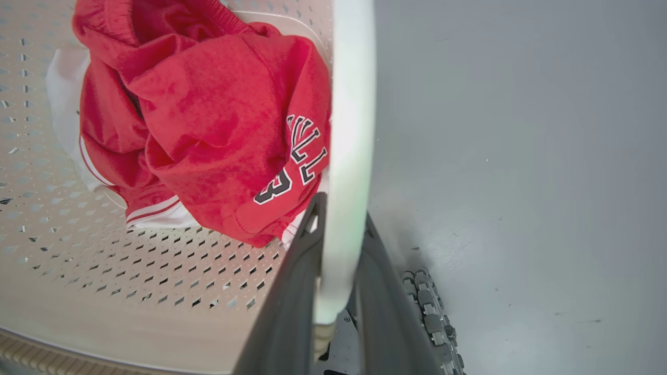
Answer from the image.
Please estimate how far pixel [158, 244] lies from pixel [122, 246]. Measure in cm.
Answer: 3.2
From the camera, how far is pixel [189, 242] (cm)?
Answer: 23.9
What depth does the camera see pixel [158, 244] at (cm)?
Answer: 23.7
